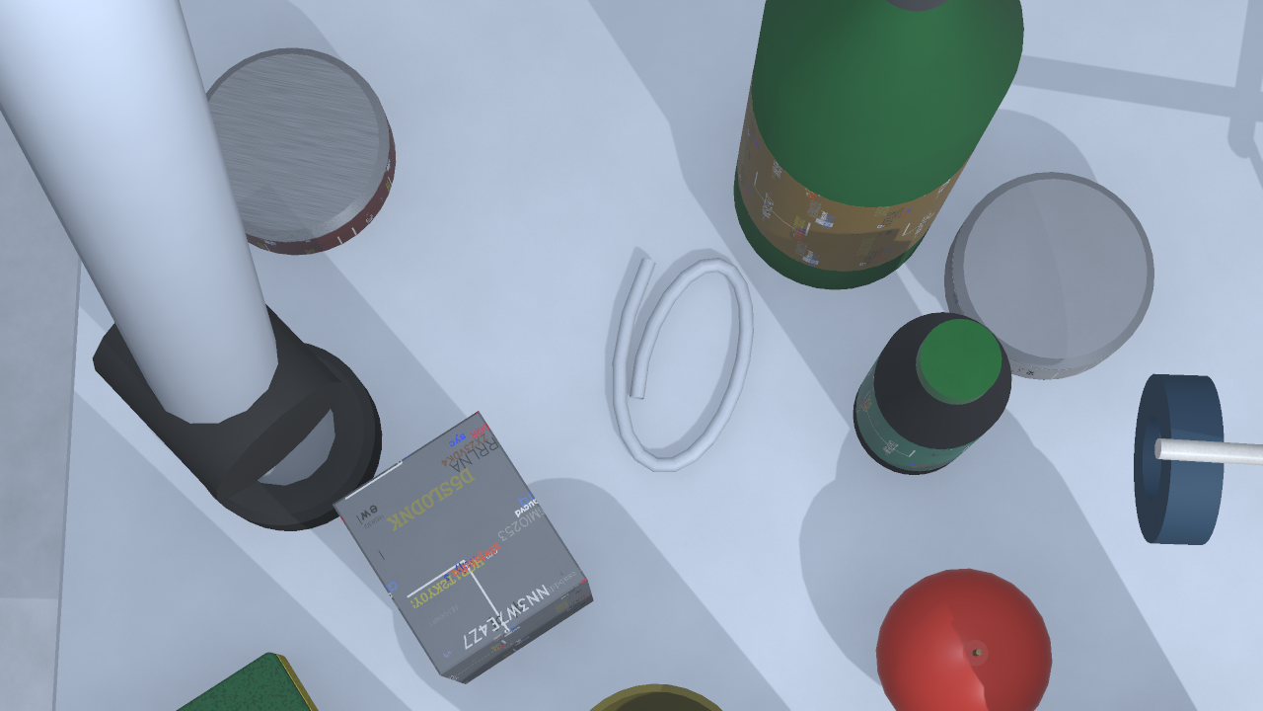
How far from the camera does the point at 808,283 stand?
0.988 metres

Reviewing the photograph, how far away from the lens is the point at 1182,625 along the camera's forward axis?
3.174ft

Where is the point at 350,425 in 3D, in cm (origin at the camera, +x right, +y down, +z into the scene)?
(-11.6, 2.9, 94.7)

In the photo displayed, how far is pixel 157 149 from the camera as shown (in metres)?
0.520

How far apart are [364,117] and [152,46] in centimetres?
49.7

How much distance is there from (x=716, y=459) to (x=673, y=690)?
13.1 cm

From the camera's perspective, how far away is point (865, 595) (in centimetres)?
97.0

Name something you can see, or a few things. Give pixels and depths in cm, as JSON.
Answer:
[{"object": "can", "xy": [302, 148], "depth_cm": 96.7}]

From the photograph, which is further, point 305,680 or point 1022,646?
point 305,680

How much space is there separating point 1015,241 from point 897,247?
6.2 cm

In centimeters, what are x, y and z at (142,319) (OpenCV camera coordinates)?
(-13.8, -1.0, 64.5)

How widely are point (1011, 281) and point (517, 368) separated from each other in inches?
8.41

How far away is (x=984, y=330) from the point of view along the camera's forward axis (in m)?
0.841

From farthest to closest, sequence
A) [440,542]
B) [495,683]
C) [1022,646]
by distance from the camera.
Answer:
[495,683], [1022,646], [440,542]

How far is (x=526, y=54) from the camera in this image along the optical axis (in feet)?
3.313

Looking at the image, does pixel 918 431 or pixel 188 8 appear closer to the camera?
pixel 918 431

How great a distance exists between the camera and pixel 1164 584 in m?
0.970

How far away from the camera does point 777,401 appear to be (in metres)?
0.984
